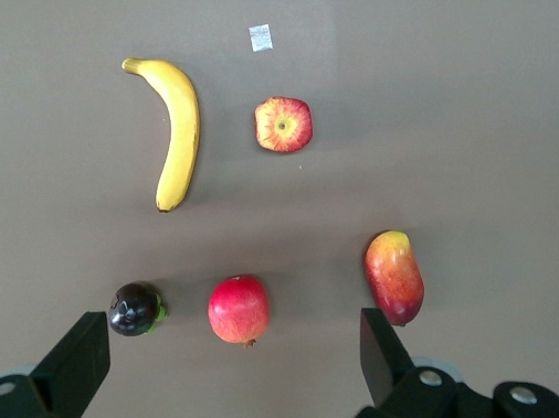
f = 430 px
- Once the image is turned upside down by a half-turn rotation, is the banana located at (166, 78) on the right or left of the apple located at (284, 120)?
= right
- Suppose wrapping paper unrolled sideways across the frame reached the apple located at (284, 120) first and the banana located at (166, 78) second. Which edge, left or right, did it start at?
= right
